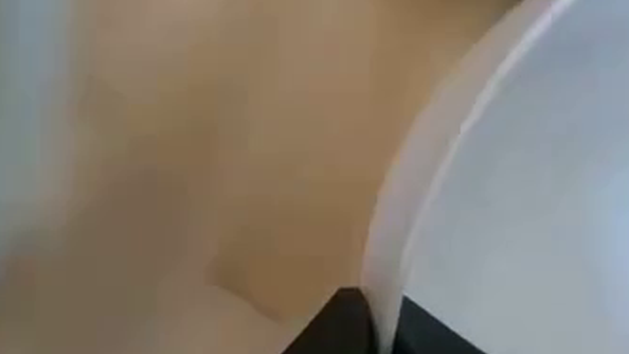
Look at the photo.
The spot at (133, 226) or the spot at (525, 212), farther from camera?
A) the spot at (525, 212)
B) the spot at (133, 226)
B)
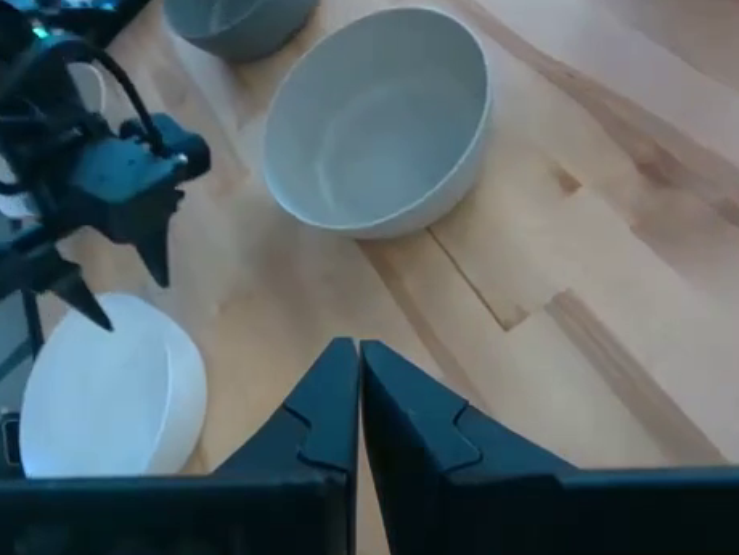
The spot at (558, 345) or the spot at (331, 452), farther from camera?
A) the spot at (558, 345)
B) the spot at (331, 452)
A)
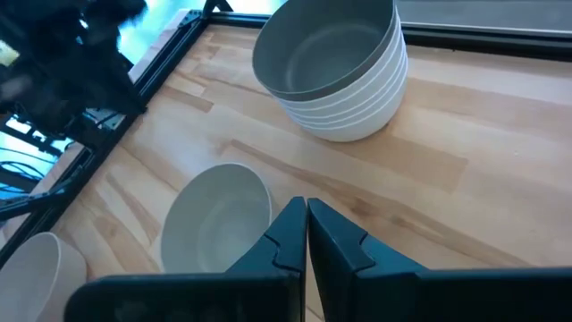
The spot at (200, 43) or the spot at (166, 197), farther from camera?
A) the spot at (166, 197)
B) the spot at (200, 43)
B)
